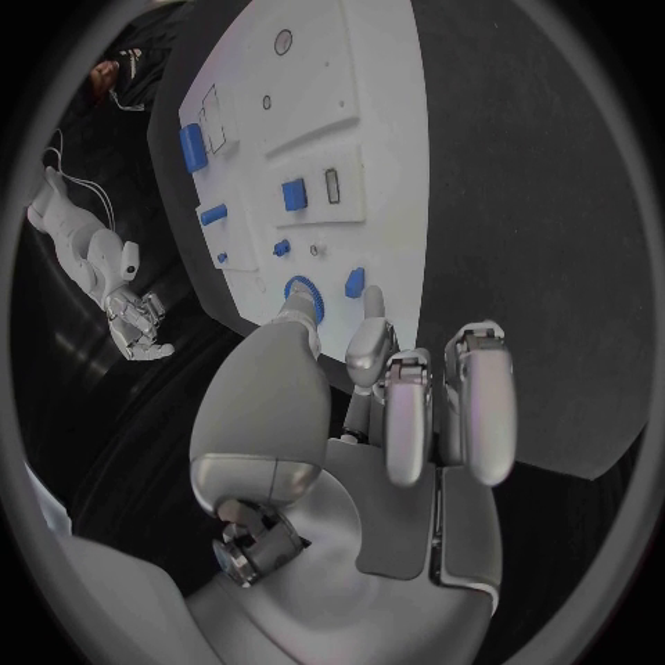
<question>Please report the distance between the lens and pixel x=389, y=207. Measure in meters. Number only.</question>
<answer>0.13</answer>
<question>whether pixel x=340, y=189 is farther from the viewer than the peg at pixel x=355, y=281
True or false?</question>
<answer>False</answer>
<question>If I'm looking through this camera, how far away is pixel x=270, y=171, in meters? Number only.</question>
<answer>0.16</answer>
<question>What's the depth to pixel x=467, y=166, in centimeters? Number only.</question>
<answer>9</answer>
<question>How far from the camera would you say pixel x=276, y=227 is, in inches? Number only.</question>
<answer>8</answer>
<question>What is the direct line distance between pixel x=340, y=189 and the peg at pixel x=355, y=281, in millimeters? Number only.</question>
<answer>66</answer>
